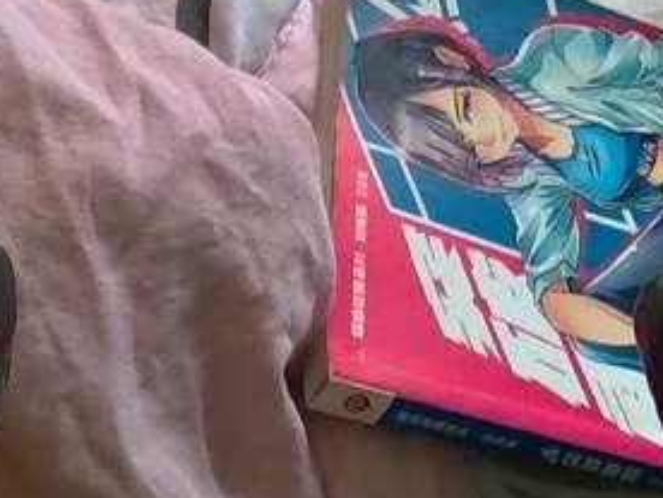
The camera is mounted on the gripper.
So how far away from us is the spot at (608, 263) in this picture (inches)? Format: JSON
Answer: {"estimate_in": 10.9}
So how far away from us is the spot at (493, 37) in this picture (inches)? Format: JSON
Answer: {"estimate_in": 11.5}
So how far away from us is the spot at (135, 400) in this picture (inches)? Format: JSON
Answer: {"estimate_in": 7.2}
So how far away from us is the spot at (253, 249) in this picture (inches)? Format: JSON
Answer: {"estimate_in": 7.6}
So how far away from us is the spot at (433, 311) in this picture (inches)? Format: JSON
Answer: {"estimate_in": 9.4}
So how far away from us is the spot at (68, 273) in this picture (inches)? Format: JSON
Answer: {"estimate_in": 6.8}
